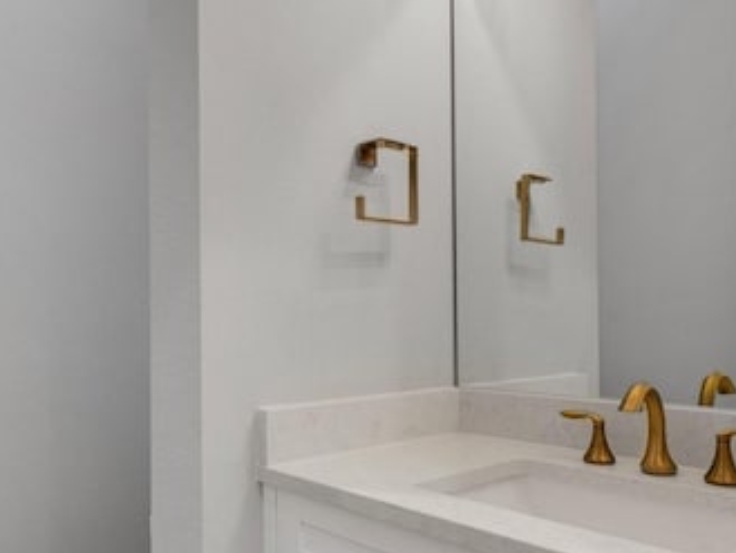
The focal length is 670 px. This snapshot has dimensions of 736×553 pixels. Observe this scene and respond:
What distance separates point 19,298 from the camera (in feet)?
6.06

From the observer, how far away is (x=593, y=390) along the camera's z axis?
53.9 inches

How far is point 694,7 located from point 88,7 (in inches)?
65.9

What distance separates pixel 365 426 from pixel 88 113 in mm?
1383

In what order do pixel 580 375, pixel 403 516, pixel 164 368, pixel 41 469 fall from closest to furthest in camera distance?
pixel 403 516 → pixel 164 368 → pixel 580 375 → pixel 41 469

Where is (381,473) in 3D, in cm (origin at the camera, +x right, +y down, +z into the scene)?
(2, 33, 111)

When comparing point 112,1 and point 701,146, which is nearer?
point 701,146

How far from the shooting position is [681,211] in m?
1.30

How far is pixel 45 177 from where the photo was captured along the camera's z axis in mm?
1928

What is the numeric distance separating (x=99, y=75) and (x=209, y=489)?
4.92ft

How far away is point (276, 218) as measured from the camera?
1218 mm

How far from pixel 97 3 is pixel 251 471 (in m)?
1.63

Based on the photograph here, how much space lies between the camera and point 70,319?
1.95 metres

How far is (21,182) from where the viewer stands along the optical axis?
1.87m

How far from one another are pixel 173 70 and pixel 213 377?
1.76 ft

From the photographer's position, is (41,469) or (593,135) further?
(41,469)

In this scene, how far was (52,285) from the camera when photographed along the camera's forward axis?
75.7 inches

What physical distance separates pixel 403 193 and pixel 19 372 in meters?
1.23

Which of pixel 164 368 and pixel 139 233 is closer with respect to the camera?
pixel 164 368

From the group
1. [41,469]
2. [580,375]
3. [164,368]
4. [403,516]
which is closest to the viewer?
[403,516]

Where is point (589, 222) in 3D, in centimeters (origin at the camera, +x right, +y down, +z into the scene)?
(45, -11, 143)

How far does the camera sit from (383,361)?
1406 mm

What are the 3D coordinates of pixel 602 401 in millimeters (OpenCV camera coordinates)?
(457, 250, 1343)
